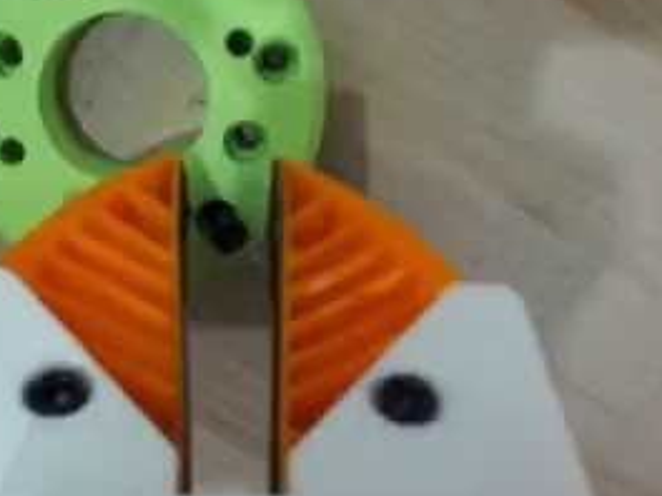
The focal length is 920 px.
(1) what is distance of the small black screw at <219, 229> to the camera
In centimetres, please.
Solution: 21.8 cm or so.
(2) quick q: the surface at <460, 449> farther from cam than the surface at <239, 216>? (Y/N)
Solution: N.
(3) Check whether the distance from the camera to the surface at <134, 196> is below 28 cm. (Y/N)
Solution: Y.
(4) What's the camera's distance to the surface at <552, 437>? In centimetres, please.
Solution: It's 13.1 cm away.
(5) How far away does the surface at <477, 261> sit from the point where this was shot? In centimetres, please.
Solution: It's 23.5 cm away.
